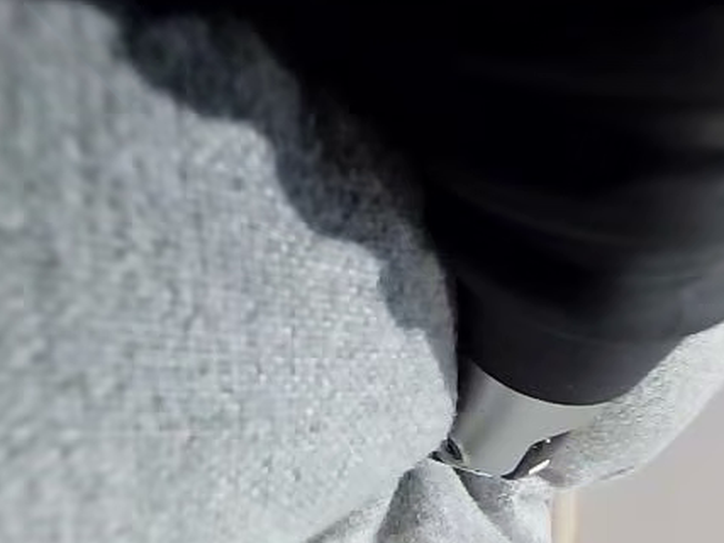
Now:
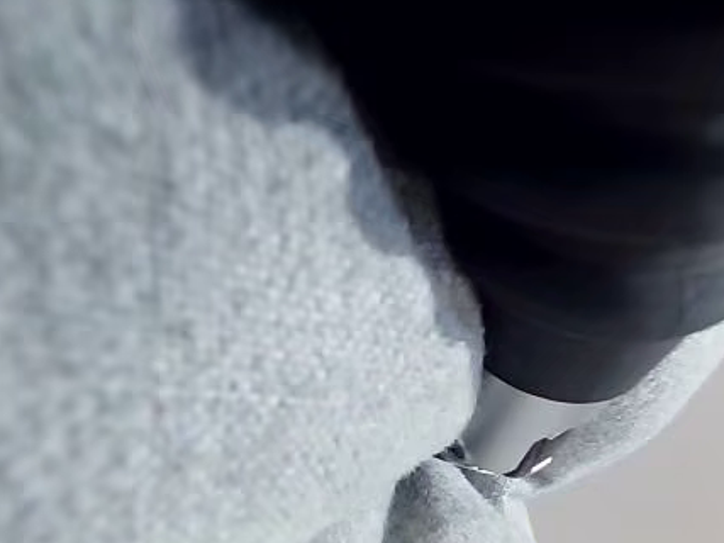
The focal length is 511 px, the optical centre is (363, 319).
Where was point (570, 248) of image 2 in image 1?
on the gripper
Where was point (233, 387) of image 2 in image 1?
moved
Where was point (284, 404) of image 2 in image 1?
moved
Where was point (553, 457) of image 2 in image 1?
on the gripper
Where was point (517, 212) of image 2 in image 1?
on the gripper
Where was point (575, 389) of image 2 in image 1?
on the gripper
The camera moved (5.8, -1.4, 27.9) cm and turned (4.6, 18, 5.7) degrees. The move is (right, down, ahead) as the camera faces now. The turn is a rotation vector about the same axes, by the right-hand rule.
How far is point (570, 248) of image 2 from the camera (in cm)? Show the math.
Match in image 1: it moves with the camera, so can't triangulate
Depth ≈ 7.3 cm
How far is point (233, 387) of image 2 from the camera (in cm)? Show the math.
Match in image 1: it moved, so can't triangulate
Depth ≈ 6.2 cm
